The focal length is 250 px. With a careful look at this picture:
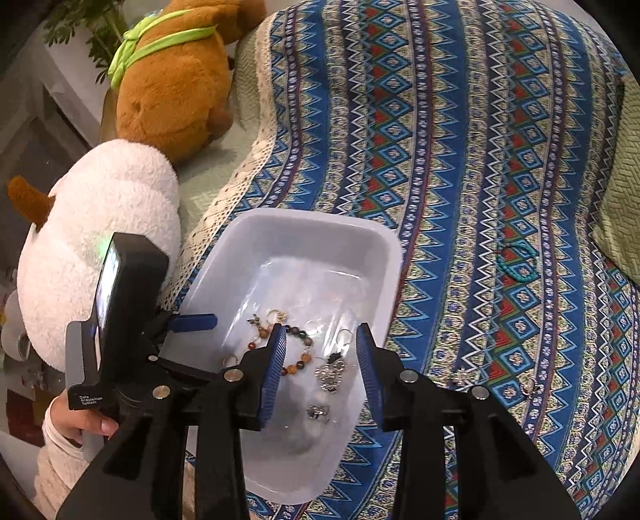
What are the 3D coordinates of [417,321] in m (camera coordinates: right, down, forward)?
(0.109, 0.061, 0.253)

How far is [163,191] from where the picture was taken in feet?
0.815

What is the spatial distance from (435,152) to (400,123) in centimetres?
6.7

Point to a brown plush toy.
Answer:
[175,76]

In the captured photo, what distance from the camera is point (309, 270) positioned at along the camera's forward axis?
1.066 ft

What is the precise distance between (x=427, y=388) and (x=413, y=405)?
0.010 m

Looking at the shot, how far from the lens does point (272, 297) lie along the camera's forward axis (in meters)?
0.316

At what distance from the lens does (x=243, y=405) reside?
0.207ft

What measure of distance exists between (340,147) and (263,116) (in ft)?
0.567

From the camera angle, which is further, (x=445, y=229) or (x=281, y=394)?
(x=445, y=229)

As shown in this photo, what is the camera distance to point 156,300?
0.116m

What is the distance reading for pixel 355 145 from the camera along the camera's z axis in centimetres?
35.0

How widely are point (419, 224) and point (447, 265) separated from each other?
2.88 inches

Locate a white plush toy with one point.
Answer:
(95, 239)

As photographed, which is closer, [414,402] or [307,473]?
[414,402]

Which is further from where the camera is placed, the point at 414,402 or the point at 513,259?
the point at 513,259

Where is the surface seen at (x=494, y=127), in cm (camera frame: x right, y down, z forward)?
(24.5, -19.2, 23.5)

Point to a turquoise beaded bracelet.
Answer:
(516, 262)

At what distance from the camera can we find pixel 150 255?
0.109m

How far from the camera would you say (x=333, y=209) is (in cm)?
36.2
